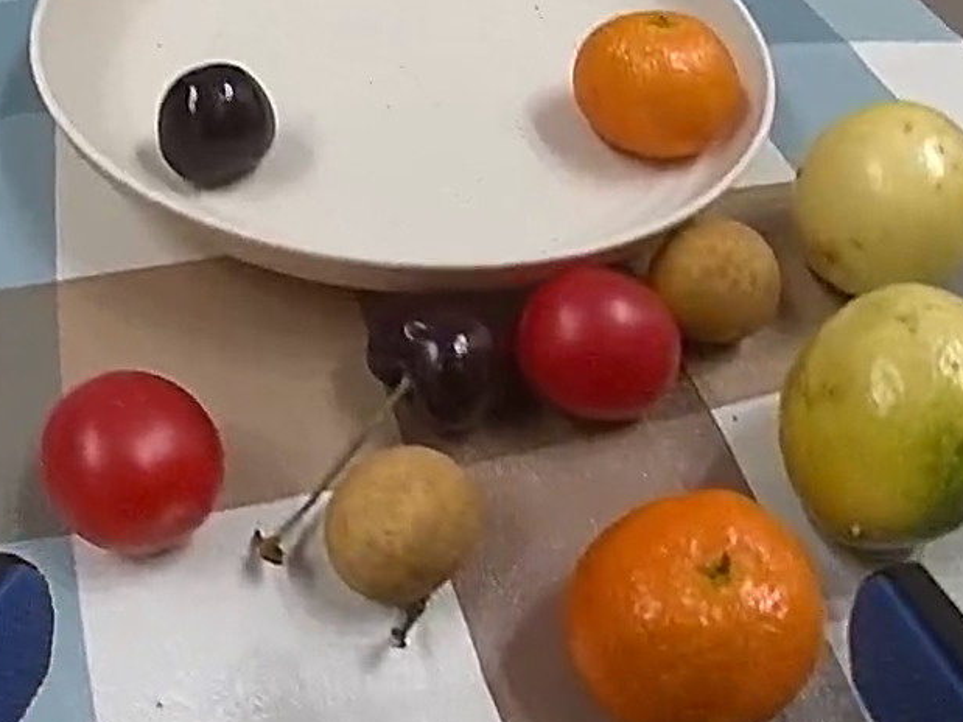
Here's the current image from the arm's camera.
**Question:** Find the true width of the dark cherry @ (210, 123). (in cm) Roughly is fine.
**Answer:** Approx. 3 centimetres

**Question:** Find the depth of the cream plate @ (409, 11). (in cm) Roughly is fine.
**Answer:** Approx. 29 centimetres

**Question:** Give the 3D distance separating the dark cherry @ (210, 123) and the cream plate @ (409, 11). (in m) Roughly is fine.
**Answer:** Approx. 0.10 metres

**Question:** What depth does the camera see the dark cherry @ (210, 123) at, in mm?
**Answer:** Approx. 216 millimetres

